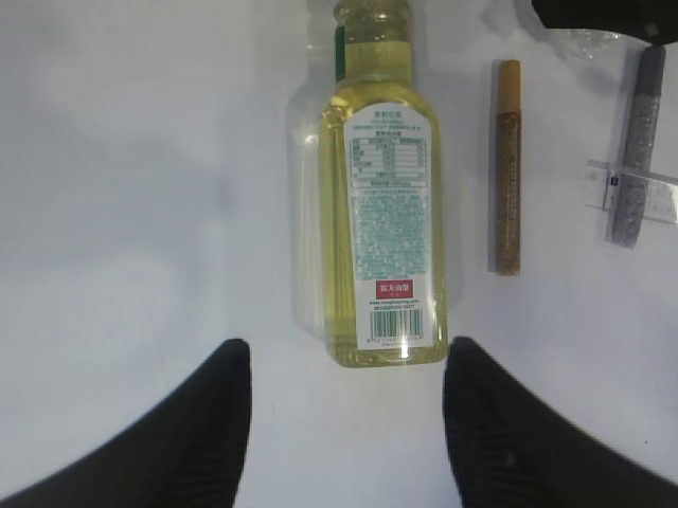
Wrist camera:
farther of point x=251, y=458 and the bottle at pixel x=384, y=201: point x=251, y=458
